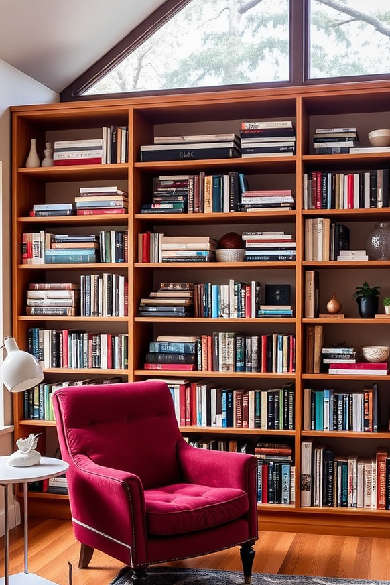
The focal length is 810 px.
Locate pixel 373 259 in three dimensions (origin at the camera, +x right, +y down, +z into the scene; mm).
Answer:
(987, -178, 4556)

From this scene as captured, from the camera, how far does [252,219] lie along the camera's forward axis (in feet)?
15.5

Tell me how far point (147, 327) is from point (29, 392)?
80 cm

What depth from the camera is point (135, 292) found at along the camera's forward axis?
15.4 feet

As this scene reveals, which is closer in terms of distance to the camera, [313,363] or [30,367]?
[30,367]

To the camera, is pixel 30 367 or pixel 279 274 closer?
pixel 30 367

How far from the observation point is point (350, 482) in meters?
4.44

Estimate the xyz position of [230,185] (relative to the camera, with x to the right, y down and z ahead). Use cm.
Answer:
(20, -59, 462)

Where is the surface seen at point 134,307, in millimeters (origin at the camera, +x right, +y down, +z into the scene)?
(-348, 86, 4679)

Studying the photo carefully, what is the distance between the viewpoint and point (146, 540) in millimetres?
3259

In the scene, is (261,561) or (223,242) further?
(223,242)

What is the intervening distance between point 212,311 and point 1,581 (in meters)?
1.91

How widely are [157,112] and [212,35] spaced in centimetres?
59

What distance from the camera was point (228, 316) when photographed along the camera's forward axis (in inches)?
183

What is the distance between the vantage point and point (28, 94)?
496 cm

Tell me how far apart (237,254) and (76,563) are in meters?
1.90

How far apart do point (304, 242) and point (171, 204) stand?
31.3 inches

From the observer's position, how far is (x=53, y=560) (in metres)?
3.93

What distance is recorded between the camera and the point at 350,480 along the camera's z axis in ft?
14.6

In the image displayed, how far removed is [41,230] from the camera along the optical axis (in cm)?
510

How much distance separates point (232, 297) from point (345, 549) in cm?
150
